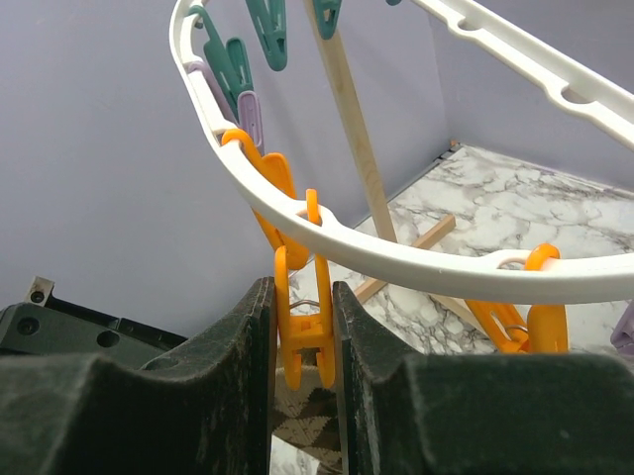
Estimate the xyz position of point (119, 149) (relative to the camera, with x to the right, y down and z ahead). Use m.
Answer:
(-0.281, -0.127, 0.540)

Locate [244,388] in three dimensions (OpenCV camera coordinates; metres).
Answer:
(-0.017, 0.032, 0.084)

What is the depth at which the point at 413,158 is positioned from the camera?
84.7 cm

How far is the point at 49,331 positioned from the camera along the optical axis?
17.3 cm

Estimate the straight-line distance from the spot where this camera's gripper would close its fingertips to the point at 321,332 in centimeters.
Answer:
1.9

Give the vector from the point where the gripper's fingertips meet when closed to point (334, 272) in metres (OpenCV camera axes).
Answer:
(0.032, 0.040, 0.565)

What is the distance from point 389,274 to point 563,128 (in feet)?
2.253

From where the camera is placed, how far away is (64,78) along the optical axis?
18.59 inches

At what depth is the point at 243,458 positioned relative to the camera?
0.270ft

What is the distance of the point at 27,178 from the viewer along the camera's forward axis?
1.627ft

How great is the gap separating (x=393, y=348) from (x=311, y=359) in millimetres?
77

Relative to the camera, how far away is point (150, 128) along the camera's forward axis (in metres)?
0.548

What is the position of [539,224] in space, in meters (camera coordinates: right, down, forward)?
(0.356, -0.026, 0.624)

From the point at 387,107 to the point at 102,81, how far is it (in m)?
0.488

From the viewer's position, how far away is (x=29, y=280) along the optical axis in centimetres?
55.2

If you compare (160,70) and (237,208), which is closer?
(160,70)

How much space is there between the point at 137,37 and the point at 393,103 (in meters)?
0.460

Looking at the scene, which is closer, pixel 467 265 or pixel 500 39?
pixel 467 265

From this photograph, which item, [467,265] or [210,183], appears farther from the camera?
[210,183]

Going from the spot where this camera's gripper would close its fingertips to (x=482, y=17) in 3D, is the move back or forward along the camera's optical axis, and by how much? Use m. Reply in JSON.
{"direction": "forward", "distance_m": 0.019}

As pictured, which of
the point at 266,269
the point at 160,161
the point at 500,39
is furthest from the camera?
the point at 266,269

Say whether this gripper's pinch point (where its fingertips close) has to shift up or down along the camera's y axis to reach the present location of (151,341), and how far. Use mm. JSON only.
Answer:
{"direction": "down", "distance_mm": 38}

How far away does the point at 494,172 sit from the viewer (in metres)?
0.744

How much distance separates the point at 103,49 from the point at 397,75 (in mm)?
493

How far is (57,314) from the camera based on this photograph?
178 mm

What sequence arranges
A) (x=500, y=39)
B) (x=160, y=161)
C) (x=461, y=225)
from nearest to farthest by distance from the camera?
(x=500, y=39) < (x=160, y=161) < (x=461, y=225)

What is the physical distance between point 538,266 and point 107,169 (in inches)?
22.69
